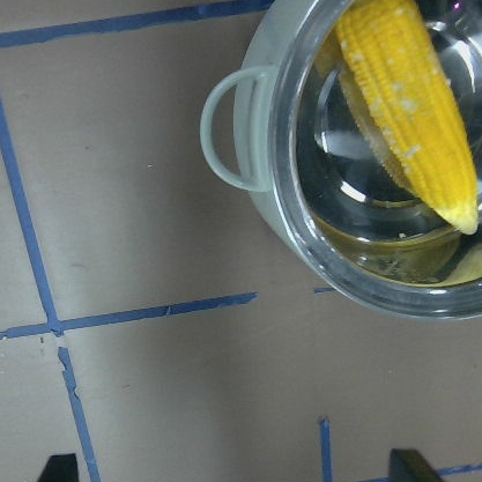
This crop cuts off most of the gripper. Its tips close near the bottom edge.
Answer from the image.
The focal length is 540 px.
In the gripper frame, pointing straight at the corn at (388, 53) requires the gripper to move up.
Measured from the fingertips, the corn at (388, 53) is 0.277 m away.
